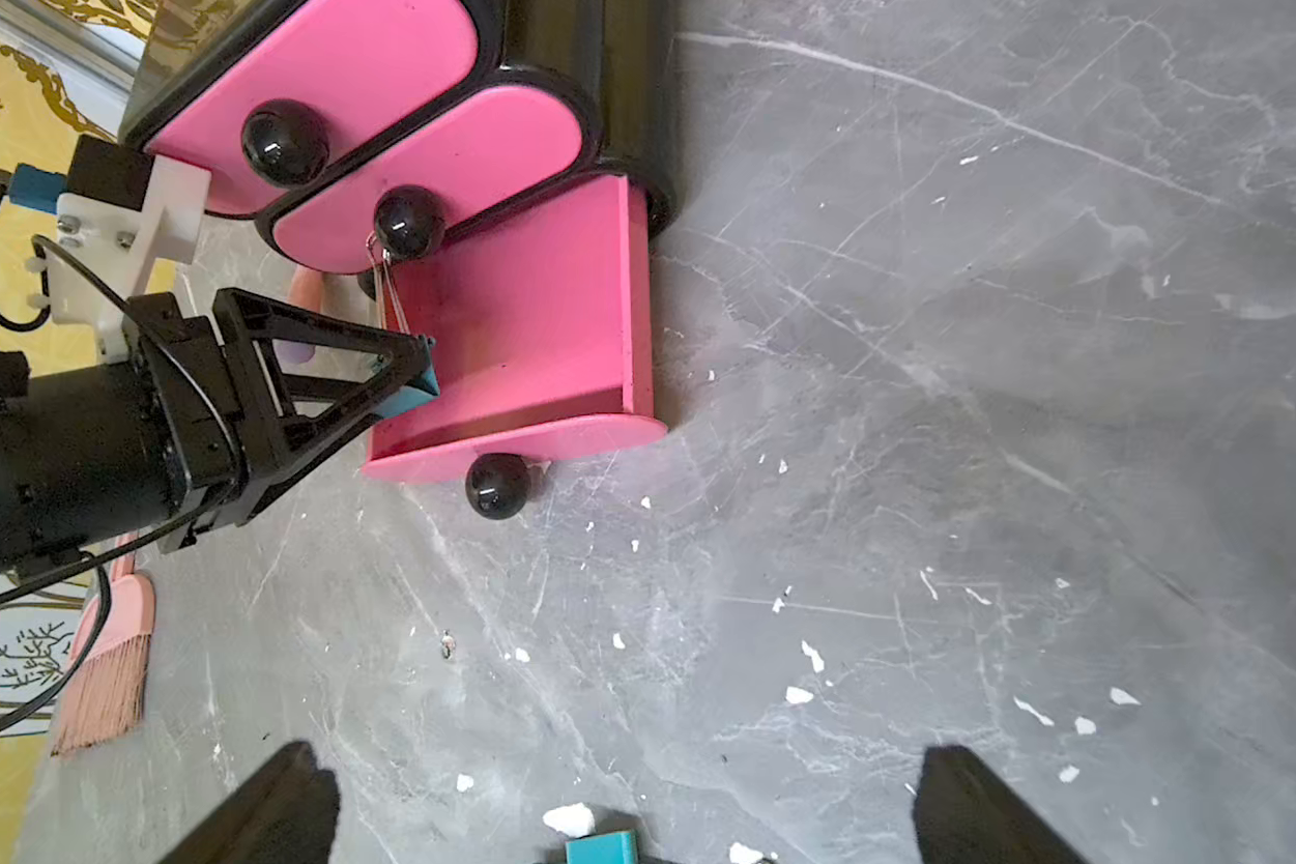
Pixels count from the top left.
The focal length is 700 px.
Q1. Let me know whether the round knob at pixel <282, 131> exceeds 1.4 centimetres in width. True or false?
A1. True

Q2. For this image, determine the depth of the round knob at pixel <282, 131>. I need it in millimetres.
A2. 260 millimetres

